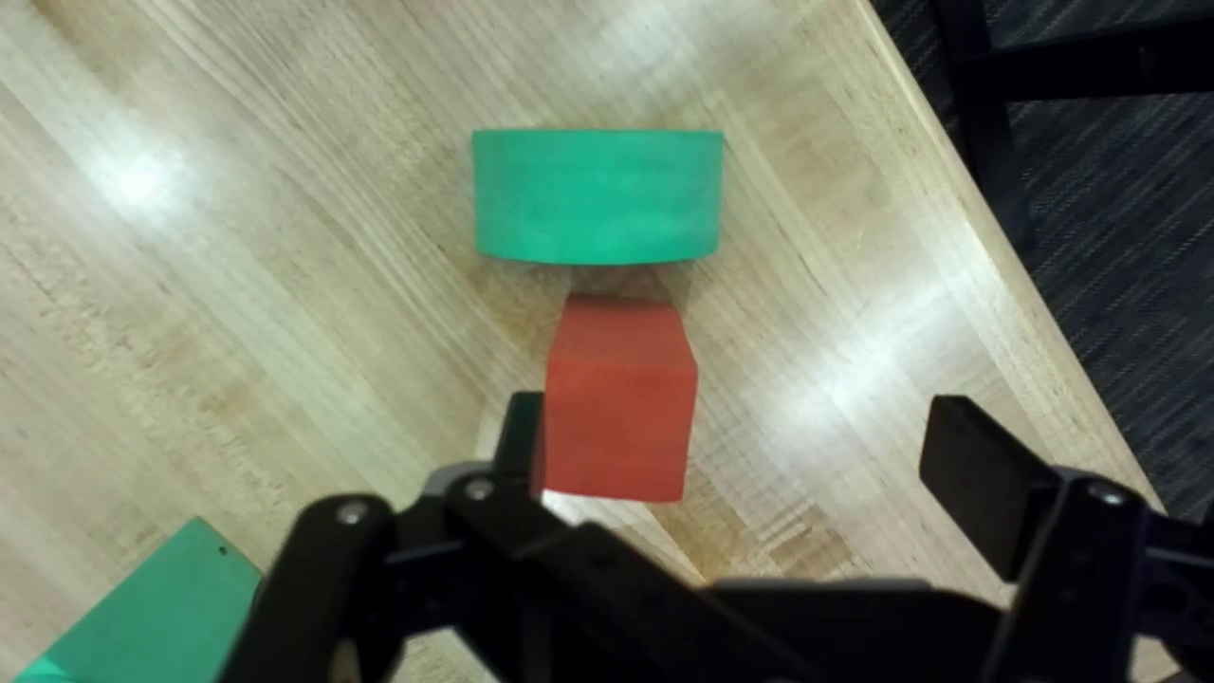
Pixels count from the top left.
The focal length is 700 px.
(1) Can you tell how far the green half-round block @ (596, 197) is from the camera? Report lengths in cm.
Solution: Roughly 19.5 centimetres
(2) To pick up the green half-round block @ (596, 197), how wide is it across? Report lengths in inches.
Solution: Roughly 1.4 inches
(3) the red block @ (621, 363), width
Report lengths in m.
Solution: Roughly 0.036 metres
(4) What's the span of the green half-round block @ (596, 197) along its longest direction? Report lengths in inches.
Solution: Roughly 3.0 inches
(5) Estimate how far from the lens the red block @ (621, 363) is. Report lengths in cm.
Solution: Roughly 16.9 centimetres
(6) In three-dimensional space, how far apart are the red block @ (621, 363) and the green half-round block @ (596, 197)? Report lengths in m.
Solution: Roughly 0.053 metres
